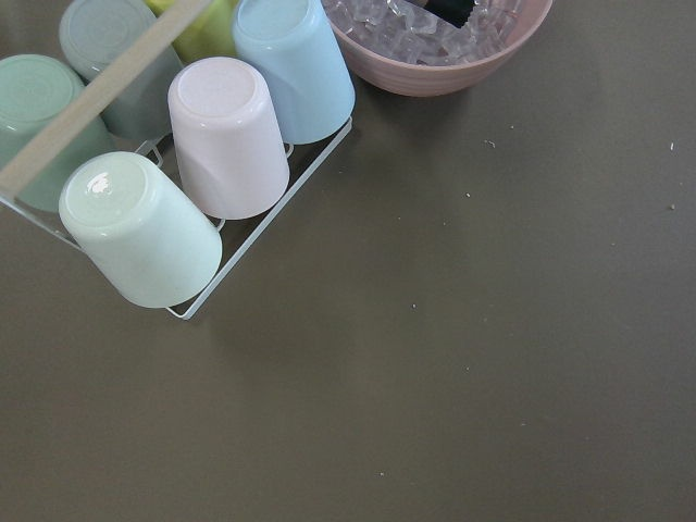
closer to viewer the point at (571, 52) vs the point at (49, 355) - the point at (49, 355)
the point at (51, 157) / the point at (49, 355) distance - 20.9cm
camera depth of the point at (358, 243) - 43.3cm
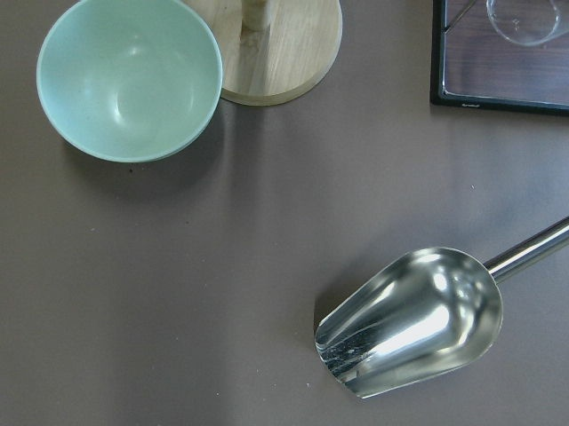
the point at (224, 359) / the green bowl at (128, 76) distance - 28.5cm
camera depth of the green bowl at (128, 76) - 39.8cm
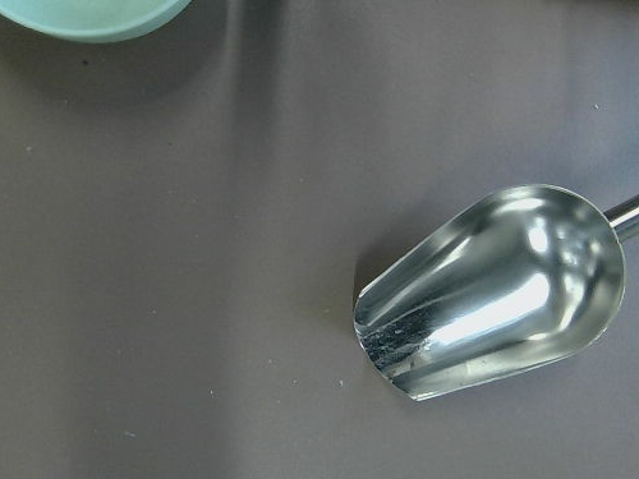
the point at (40, 461) / the scoop at (493, 290) distance - 29.8cm
camera depth of the scoop at (493, 290) - 35.3cm
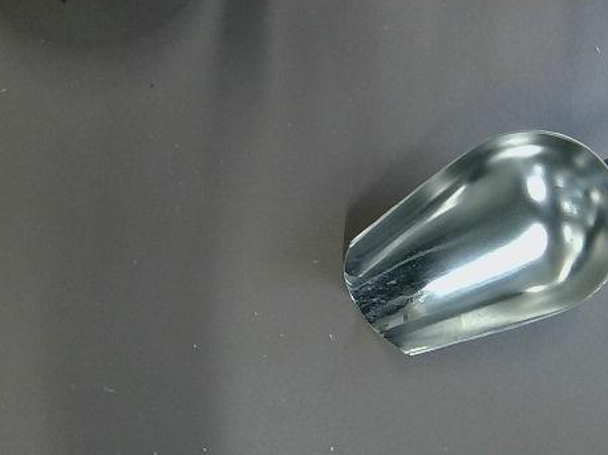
the metal scoop at (491, 242) / the point at (121, 413) distance - 24.1cm
camera depth of the metal scoop at (491, 242) - 35.1cm
